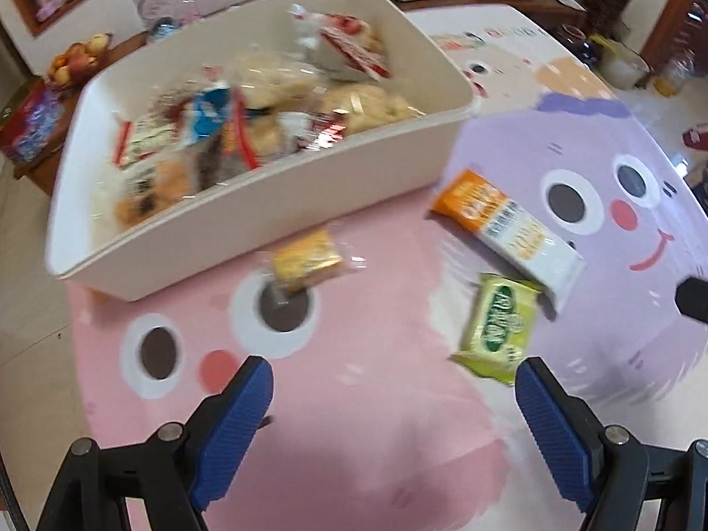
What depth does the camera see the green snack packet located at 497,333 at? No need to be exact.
About 8in.
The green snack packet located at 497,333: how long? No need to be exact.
About 3in.
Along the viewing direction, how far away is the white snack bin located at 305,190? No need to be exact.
About 8in.
